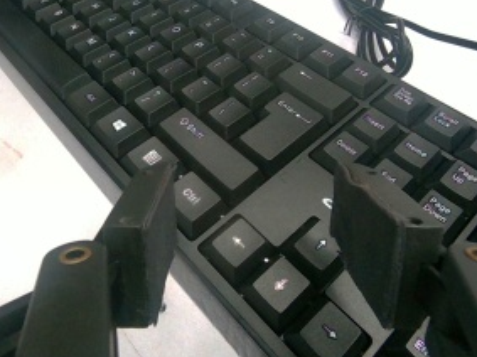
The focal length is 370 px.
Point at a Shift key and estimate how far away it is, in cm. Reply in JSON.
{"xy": [228, 172], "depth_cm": 13.7}
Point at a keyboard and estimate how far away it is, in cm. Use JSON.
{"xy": [181, 78], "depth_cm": 16.9}
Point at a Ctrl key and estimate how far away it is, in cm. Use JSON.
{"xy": [199, 202], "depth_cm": 13.0}
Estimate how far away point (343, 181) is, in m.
0.09
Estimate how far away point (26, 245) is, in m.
0.14
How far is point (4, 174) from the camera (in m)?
0.16
